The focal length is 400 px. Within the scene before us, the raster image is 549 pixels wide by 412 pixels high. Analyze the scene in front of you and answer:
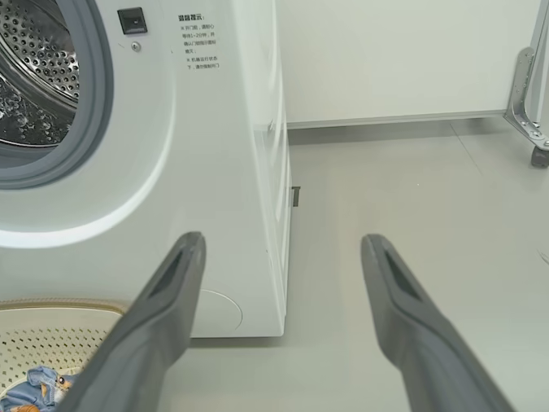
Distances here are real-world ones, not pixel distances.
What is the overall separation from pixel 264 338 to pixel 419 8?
740 mm

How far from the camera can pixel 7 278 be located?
19.96 inches

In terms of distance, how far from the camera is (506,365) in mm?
526

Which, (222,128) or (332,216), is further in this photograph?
(332,216)

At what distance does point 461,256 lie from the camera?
27.35 inches

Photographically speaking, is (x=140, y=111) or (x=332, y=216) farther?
(x=332, y=216)

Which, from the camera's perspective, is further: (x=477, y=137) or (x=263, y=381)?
(x=477, y=137)

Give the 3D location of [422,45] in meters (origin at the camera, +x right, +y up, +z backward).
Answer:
(0.328, 0.357, -0.898)

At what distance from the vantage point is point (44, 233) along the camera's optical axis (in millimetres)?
474

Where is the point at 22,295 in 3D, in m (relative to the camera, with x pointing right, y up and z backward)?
(-0.338, -0.120, -0.527)

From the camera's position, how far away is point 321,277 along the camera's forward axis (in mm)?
686

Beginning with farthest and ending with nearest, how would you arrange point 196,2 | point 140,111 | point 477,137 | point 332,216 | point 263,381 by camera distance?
point 477,137 > point 332,216 > point 263,381 > point 140,111 > point 196,2

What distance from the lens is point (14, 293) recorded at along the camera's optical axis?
0.526 meters

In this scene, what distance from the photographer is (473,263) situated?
679mm

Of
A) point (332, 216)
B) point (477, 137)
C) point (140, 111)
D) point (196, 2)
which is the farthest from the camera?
point (477, 137)

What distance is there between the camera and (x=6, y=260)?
487 millimetres

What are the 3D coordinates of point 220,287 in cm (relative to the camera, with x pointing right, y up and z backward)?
(-6.7, -10.2, -50.0)

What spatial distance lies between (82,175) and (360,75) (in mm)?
709

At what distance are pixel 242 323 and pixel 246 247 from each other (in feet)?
0.462

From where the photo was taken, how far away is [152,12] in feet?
1.069

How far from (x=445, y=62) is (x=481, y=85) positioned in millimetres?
110

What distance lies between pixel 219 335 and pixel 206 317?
0.045 meters

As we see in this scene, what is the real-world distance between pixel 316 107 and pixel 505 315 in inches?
24.14
